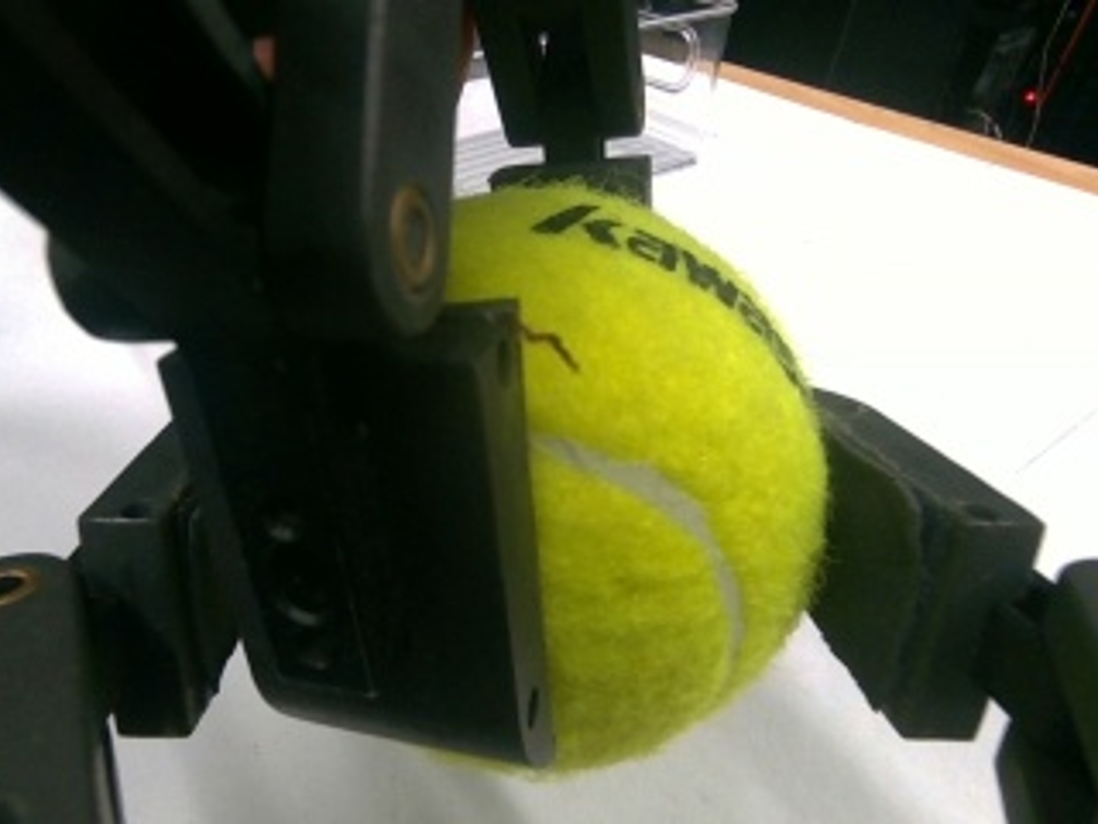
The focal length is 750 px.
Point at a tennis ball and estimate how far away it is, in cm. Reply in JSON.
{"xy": [681, 478], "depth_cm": 5.4}
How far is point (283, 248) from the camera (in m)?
0.039
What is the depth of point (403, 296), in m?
0.041
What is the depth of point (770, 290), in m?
0.279
